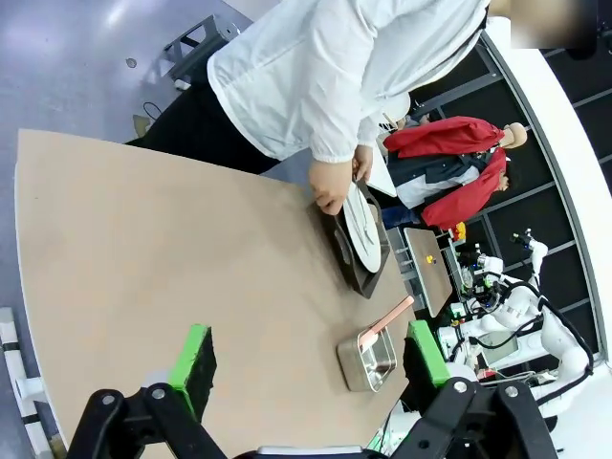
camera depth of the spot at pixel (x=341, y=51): 48 cm
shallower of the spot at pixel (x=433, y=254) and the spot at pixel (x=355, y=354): the spot at pixel (x=355, y=354)
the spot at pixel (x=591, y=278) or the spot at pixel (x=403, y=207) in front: the spot at pixel (x=403, y=207)
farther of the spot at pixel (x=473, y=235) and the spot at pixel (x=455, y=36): the spot at pixel (x=473, y=235)
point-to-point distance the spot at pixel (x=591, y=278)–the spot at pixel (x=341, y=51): 442 cm
